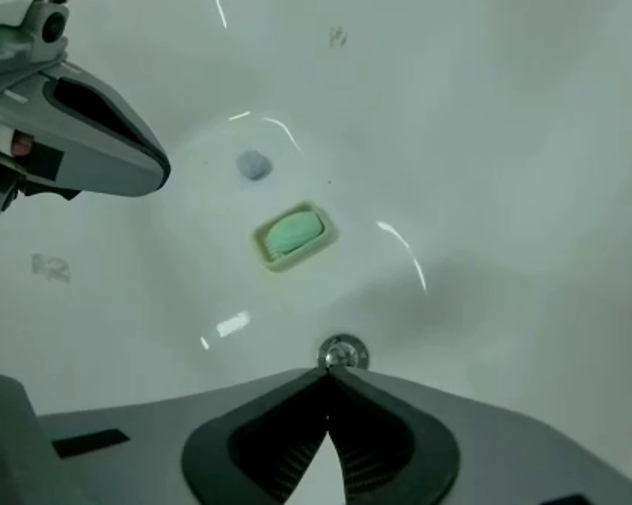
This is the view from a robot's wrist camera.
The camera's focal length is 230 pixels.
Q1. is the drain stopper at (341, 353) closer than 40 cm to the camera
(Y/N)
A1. Y

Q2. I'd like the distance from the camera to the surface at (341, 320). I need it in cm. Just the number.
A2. 30.5

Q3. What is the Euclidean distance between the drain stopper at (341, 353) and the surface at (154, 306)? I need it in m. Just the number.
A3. 0.356

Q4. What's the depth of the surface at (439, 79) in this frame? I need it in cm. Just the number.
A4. 16.3

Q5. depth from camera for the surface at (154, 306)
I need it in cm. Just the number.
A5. 38.2

